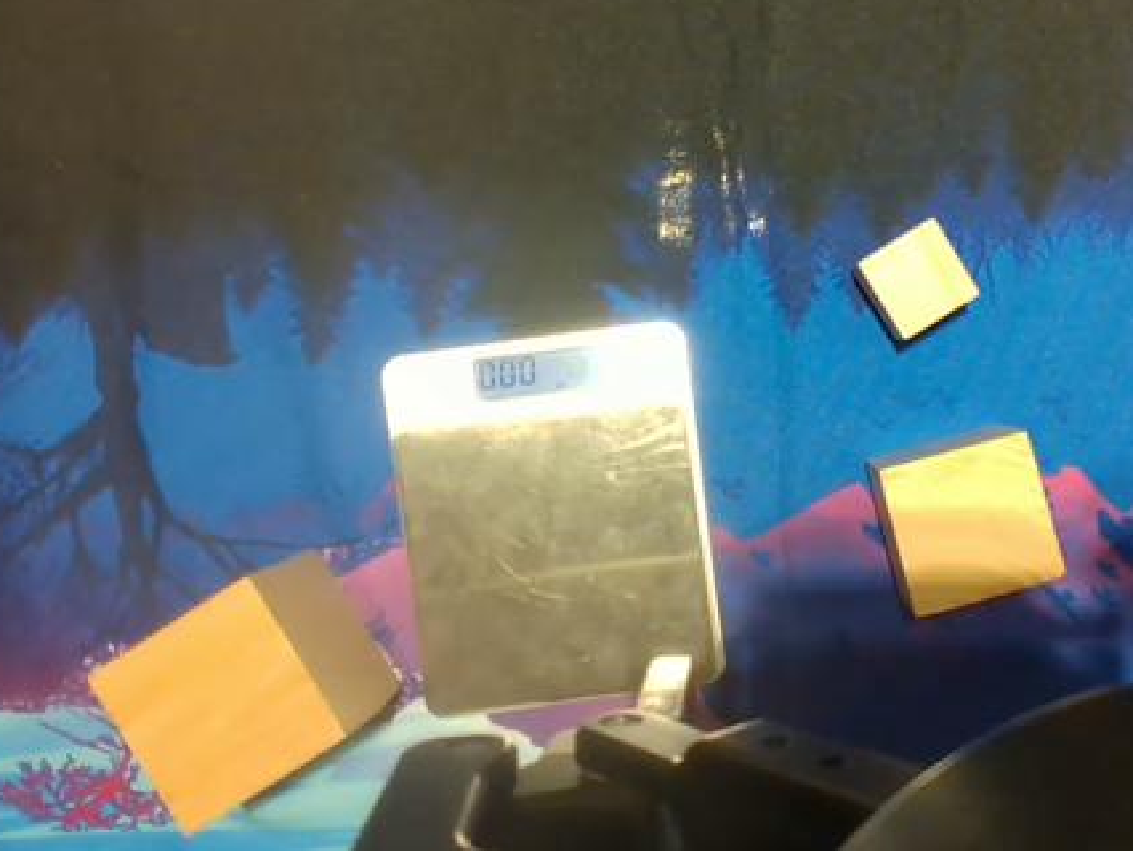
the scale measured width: 10.3 centimeters
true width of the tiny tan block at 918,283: 3.1 centimeters
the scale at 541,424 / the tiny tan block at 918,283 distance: 13.7 centimeters
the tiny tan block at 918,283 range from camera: 39.5 centimeters
